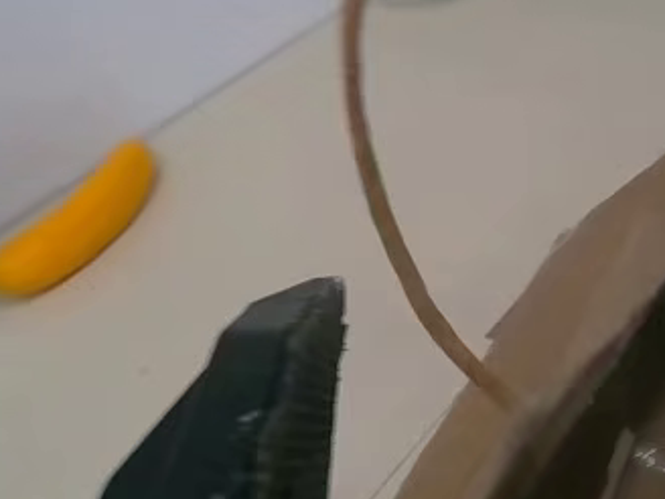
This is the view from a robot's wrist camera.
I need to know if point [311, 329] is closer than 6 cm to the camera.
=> No.
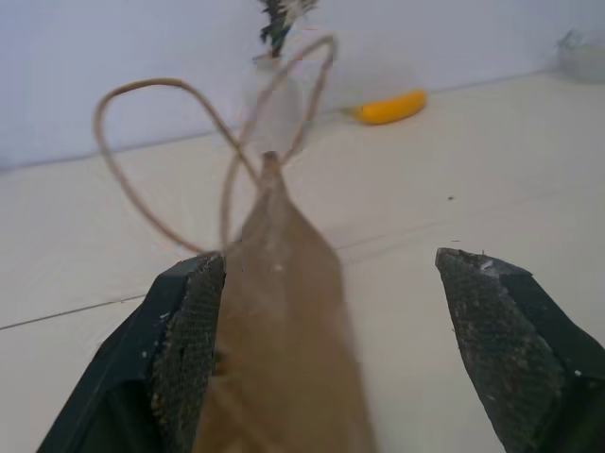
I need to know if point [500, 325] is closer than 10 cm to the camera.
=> Yes.
